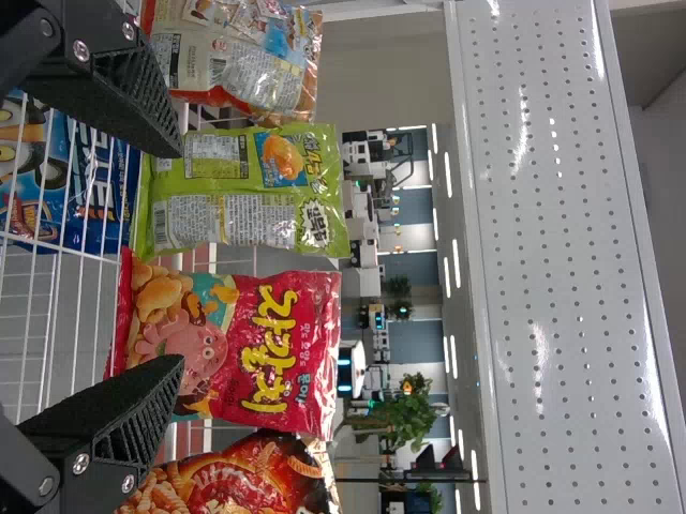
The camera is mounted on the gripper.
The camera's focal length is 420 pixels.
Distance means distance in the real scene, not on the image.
<question>Work out how far the spot at pixel [662, 488] is from the spot at pixel [222, 160].</question>
<answer>about 53.7 centimeters</answer>
<question>How much distance separates the camera from the green bag?</question>
<answer>about 43.4 centimeters</answer>
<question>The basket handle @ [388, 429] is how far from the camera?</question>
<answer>The camera can't see the basket handle from here.</answer>
<question>The white perforated panel @ [567, 258] is how far from the camera?</question>
<answer>about 45.0 centimeters</answer>
<question>Depth of the spot at pixel [278, 311] from the viewer?</question>
<answer>about 42.3 centimeters</answer>
